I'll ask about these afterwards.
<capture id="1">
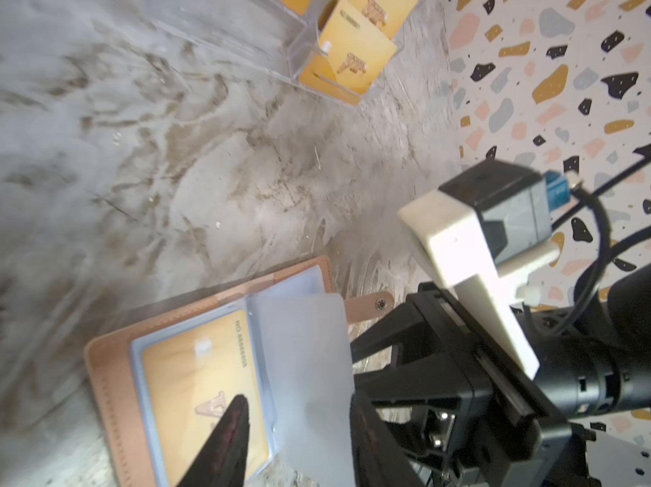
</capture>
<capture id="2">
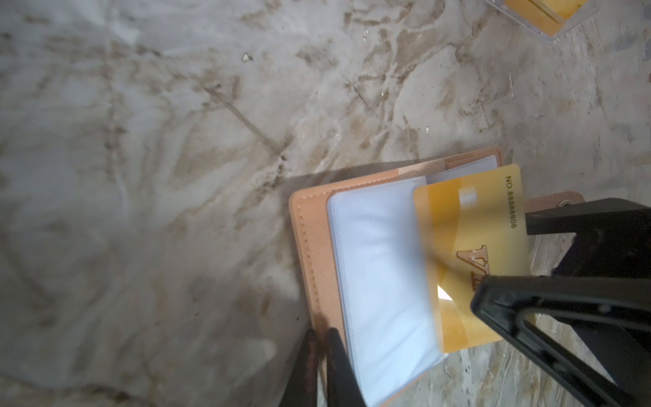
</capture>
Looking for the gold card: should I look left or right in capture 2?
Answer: right
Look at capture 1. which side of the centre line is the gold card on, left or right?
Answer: left
